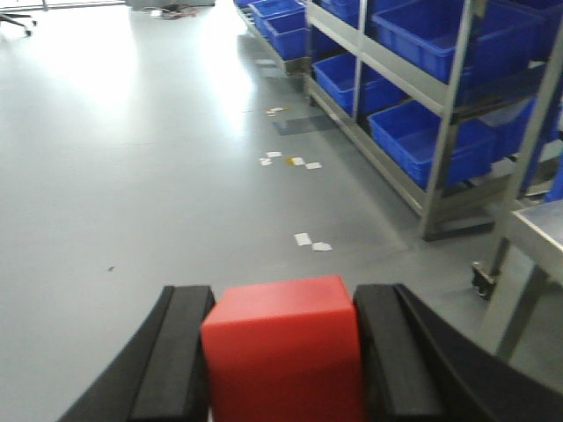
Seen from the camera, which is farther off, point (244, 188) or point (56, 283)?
point (244, 188)

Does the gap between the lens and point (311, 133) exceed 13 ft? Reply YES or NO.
NO

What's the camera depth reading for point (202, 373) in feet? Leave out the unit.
0.3

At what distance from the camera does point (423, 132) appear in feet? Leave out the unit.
6.2

